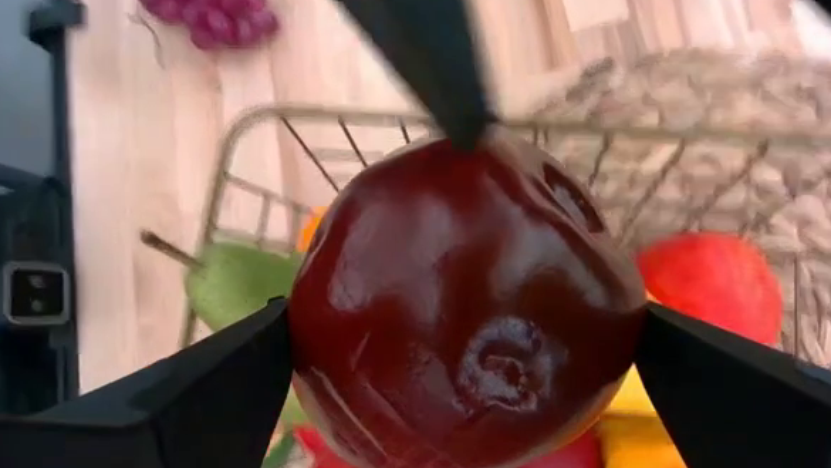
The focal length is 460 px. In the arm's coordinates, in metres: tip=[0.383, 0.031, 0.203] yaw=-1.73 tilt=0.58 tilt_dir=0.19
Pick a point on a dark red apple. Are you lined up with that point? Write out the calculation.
Dark red apple: pixel (463, 313)
Where the gripper would land: (472, 314)
Gap right in the image ≈ 0.003 m
Gap up in the image ≈ -0.001 m
Image right, in the arm's axes = (cos(yaw), sin(yaw)) = (cos(-1.73), sin(-1.73)) = (-0.159, -0.987)
Image up, in the arm's axes = (-sin(yaw), cos(yaw)) = (0.987, -0.159)
Move = gap right * image right + gap up * image up = 0.003 * (-0.159, -0.987) + (-0.001) * (0.987, -0.159) = (-0.001, -0.003) m
Goal = tip + move = (0.383, 0.031) + (-0.001, -0.003) = (0.382, 0.028) m
Distance to move = sqrt((-0.001)^2 + (-0.003)^2) = 0.003 m
Lined up (within 0.02 m)? 0.003 < 0.02, so yes
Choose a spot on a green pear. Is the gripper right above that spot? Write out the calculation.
Green pear: pixel (237, 286)
Where the gripper would land: (472, 314)
Gap right in the image ≈ -0.089 m
Gap up in the image ≈ 0.011 m
Image right, in the arm's axes = (cos(yaw), sin(yaw)) = (cos(-1.73), sin(-1.73)) = (-0.159, -0.987)
Image up, in the arm's axes = (-sin(yaw), cos(yaw)) = (0.987, -0.159)
Move = gap right * image right + gap up * image up = -0.089 * (-0.159, -0.987) + 0.011 * (0.987, -0.159) = (0.025, 0.086) m
Goal = tip + move = (0.383, 0.031) + (0.025, 0.086) = (0.408, 0.117) m
Distance to move = sqrt(0.025^2 + 0.086^2) = 0.090 m
Lined up (within 0.02 m)? 0.090 >= 0.02, so no
